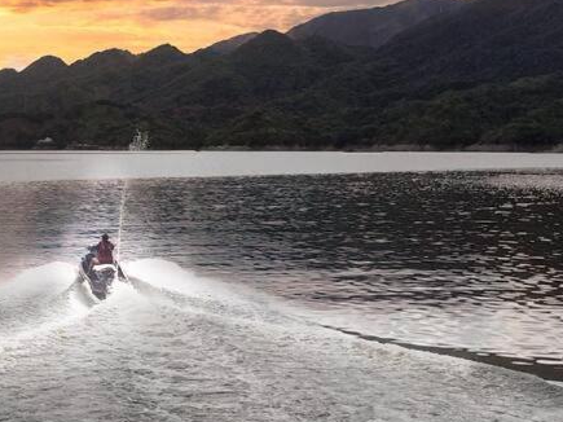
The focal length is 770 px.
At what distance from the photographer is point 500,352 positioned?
31.5 metres

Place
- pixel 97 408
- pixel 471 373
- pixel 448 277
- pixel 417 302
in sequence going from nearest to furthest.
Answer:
pixel 97 408 → pixel 471 373 → pixel 417 302 → pixel 448 277

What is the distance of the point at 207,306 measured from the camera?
39.6 metres

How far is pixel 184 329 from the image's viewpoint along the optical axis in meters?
33.4

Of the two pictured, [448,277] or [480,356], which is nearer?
[480,356]

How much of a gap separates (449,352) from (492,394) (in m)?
6.00

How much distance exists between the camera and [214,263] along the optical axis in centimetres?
5584

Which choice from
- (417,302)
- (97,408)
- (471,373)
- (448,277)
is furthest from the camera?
(448,277)

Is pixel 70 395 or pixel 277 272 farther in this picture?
pixel 277 272

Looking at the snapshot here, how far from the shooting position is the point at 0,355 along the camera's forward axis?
94.6ft

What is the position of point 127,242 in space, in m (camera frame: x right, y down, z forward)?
(-13.76, 2.86, 67.70)

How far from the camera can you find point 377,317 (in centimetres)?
3752

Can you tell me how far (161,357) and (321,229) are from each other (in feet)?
165

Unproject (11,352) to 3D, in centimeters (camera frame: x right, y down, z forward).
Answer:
(-1047, 550, 2926)

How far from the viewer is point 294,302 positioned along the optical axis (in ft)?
136

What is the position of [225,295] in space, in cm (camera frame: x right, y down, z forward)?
(-318, 466, 4302)

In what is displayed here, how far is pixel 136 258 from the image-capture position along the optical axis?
190 ft

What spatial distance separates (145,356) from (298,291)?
16.8 m

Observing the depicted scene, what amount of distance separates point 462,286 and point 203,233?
3342cm

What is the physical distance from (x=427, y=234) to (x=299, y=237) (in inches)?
474

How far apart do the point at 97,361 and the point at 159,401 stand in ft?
18.2

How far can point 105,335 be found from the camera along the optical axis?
1278 inches

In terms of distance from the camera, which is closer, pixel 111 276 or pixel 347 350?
pixel 347 350
